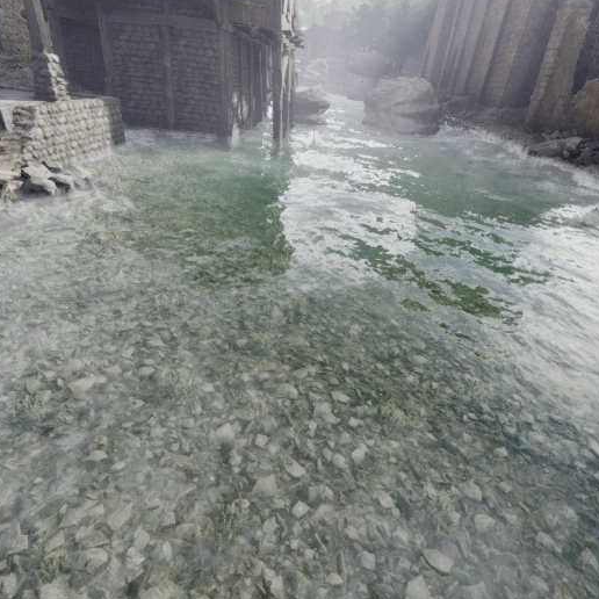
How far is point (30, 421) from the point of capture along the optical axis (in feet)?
13.2

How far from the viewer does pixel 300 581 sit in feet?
10.0

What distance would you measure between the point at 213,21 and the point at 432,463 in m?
18.0

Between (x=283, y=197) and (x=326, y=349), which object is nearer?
(x=326, y=349)

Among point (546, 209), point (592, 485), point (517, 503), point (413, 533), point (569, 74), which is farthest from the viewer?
point (569, 74)

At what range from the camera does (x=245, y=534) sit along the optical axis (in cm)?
331

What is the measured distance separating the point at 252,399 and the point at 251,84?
21151 mm

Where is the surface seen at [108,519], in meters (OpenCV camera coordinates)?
(-1.67, 1.93, 3.27)

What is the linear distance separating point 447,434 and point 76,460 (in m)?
4.13

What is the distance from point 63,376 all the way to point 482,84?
40.1m

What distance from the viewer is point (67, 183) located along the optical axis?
8.94 metres

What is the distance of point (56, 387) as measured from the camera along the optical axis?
4.43 metres

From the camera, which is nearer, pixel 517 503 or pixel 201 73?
pixel 517 503

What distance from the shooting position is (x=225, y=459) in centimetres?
393

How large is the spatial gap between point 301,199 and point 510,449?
9647mm

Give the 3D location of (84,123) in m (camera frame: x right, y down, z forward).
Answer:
(-6.65, -5.44, 11.75)

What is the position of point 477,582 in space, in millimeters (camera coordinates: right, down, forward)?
(1523, 2411, 3096)

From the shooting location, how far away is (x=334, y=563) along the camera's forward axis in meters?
3.19

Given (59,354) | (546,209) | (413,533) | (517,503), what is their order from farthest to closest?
(546,209) → (59,354) → (517,503) → (413,533)

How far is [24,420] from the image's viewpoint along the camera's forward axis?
13.1 ft

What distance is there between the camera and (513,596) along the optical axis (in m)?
3.06

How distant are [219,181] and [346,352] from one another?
906 centimetres

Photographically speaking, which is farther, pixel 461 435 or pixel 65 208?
pixel 65 208
